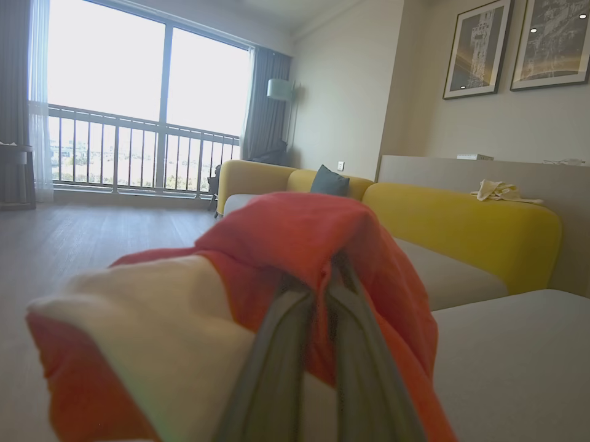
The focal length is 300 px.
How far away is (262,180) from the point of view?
2.86 metres

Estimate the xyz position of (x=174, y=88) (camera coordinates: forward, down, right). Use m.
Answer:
(3.275, -1.412, -1.277)

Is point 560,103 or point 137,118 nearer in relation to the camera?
point 560,103

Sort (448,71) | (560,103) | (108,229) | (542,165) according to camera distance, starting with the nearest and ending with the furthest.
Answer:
(542,165) → (560,103) → (448,71) → (108,229)

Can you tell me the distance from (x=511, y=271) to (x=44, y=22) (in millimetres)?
3804

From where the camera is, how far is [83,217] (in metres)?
2.63

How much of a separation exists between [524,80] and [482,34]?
50.4 cm

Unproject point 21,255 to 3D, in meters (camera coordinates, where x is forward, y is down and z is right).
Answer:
(1.747, 0.189, -1.488)

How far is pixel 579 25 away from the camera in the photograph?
54.18 inches

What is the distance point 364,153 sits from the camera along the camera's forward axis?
8.083 ft

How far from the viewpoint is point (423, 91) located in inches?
89.85

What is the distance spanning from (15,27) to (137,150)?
1.32 meters

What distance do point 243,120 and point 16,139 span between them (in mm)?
2010

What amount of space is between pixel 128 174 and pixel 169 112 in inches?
30.52

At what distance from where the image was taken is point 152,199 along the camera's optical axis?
10.946 ft

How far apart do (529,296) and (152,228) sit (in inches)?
100.48

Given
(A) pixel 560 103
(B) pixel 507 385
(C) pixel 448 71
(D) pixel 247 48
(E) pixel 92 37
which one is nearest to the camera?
(B) pixel 507 385

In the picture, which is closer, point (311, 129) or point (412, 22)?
point (412, 22)

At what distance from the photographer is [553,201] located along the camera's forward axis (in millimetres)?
1230

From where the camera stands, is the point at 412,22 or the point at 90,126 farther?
the point at 90,126

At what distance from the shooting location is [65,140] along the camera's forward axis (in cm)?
296.9

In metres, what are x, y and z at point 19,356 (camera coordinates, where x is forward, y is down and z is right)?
(0.987, 0.422, -0.853)

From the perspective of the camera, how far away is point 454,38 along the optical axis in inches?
81.06
